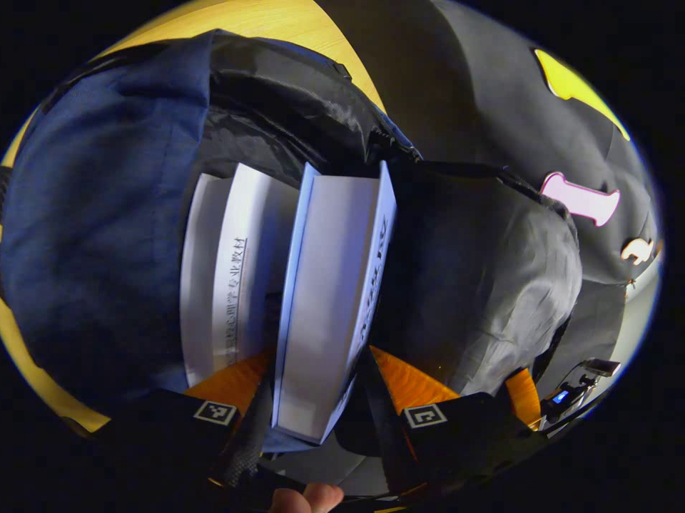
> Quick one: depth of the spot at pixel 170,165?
About 0.078 meters.
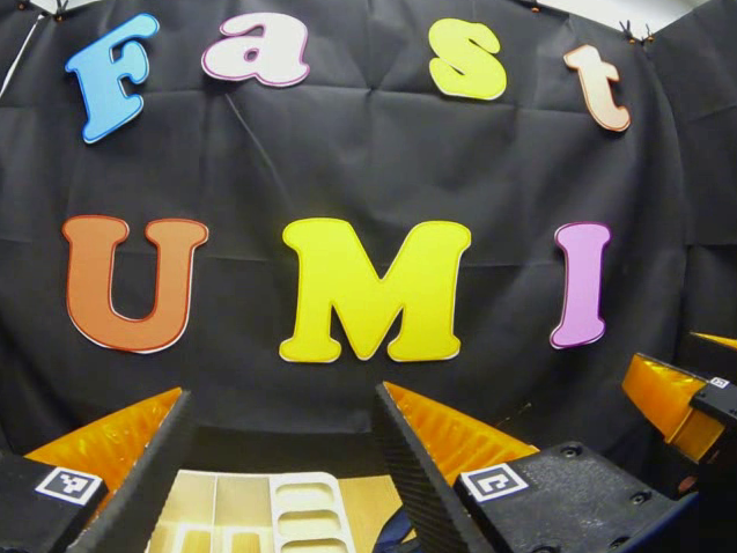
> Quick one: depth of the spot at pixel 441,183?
About 0.664 meters.
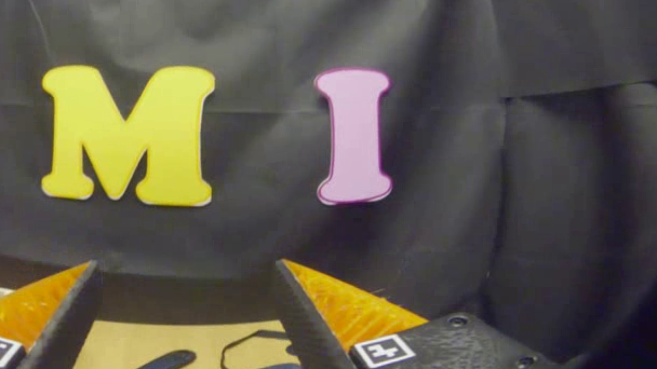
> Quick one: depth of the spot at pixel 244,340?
About 0.737 meters.
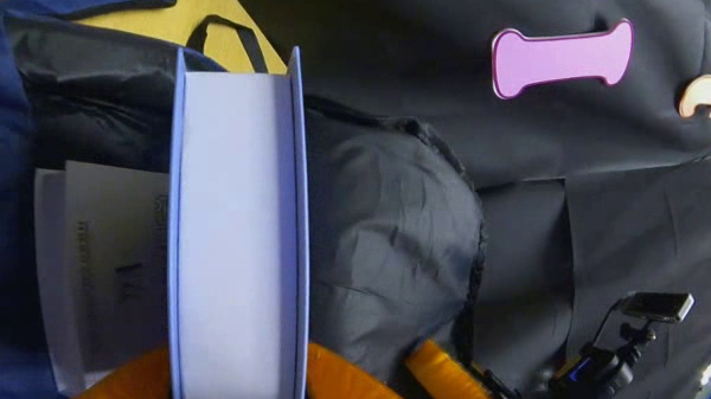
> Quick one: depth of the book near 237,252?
About 0.105 meters.
